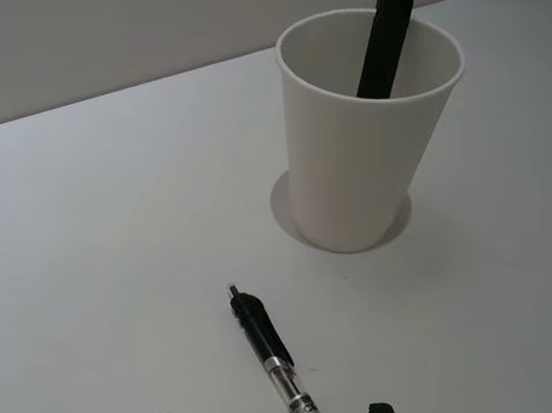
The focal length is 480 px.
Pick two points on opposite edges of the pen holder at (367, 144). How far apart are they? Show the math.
True size ≈ 12.4 cm
Opposite edges: (367, 9), (379, 241)
Size in pixels = sqrt((379 - 367)^2 + (241 - 9)^2) = 232 px
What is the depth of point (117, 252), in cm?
28.6
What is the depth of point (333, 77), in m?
0.257
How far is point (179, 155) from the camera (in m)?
0.346
